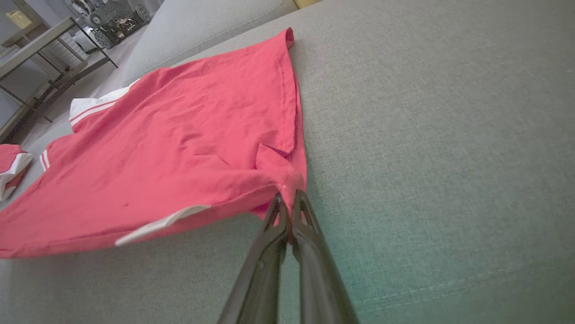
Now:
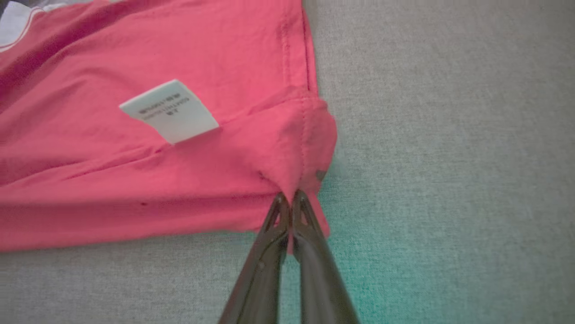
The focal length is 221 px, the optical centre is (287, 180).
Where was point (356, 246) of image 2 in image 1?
[341, 197]
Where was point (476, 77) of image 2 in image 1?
[412, 73]
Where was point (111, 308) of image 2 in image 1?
[188, 269]
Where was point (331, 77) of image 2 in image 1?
[311, 98]
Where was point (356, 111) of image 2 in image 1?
[330, 115]
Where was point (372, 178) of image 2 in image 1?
[346, 153]
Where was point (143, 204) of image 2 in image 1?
hidden
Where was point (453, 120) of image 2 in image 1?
[397, 105]
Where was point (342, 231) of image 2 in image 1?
[331, 189]
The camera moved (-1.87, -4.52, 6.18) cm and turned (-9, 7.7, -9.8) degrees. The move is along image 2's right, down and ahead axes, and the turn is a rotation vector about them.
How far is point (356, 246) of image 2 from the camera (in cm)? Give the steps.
In image 1: (341, 197)
Lens distortion: small
With the camera's turn undone = (341, 197) rotated by (9, -7.7, 9.8) degrees = (310, 169)
Parallax in y = 169 - 246 = -77 px
Pixels from centre = 169 - 180 = -11 px
Depth = (focal length * move down - pixels from centre * move ahead) / parallax = (221 * (-4.52) - (-11) * 6.18) / (-77) = (-998.92 - (-67.98)) / (-77) = -930.94 / (-77) = 12.1 cm
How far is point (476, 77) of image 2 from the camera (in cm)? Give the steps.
In image 1: (412, 73)
Lens distortion: too large to triangulate
Estimated depth ~ 14.7 cm
